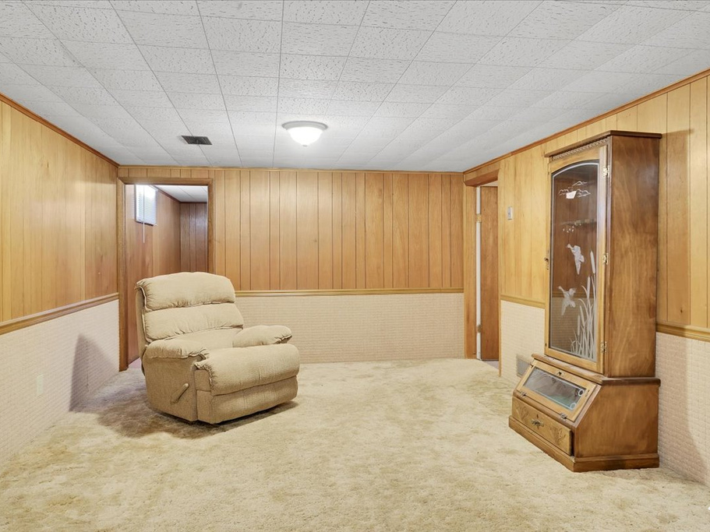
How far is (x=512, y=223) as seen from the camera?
14.1ft

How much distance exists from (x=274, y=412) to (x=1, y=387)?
1.71m

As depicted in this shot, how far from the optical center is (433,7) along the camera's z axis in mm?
1769

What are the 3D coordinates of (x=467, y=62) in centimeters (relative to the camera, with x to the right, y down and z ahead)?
(56, -101, 231)

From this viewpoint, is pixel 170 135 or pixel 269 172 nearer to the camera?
pixel 170 135

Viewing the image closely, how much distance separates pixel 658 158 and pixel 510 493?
6.58 feet

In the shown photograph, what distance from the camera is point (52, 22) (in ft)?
6.04

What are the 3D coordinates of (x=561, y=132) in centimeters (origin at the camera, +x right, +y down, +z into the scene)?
(160, -104, 363)

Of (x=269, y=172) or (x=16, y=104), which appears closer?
(x=16, y=104)

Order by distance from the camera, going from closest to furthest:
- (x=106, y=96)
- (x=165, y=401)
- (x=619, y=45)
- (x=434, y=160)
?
1. (x=619, y=45)
2. (x=106, y=96)
3. (x=165, y=401)
4. (x=434, y=160)

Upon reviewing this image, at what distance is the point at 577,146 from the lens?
2.76 metres

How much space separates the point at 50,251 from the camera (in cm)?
324

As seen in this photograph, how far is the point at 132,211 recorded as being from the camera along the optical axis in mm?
5095

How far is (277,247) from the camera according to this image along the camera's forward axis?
5070mm

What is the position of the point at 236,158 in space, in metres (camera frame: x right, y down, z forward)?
(-1.17, -1.06, 4.52)

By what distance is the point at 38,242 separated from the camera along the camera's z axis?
308 centimetres

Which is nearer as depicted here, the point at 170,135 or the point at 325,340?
the point at 170,135

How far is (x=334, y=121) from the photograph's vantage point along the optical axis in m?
3.30

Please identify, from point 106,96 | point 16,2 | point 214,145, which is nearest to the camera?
point 16,2

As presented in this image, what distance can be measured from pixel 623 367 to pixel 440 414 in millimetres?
1288

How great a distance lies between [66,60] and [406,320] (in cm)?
402

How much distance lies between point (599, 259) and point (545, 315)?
61 cm

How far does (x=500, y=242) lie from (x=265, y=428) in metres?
2.80
